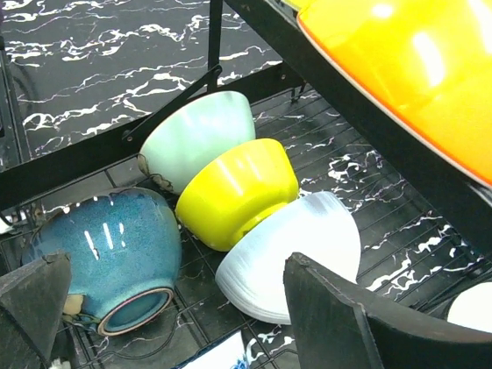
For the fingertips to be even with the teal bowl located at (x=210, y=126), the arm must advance seven inches.
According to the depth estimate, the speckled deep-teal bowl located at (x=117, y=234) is ten inches from the camera.
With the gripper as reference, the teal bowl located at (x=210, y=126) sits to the right.
